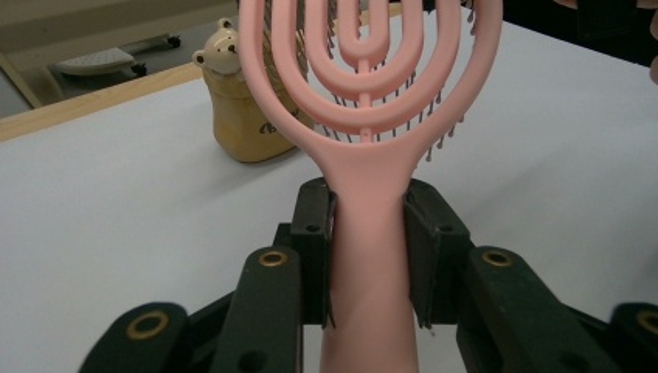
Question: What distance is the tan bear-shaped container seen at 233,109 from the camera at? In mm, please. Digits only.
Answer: 243

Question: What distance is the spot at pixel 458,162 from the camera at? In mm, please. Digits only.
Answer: 267

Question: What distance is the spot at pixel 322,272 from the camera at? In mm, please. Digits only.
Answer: 70

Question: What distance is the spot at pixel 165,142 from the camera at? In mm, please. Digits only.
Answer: 303

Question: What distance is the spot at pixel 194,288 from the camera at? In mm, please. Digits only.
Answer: 201

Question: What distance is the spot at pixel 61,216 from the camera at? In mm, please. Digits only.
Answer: 246

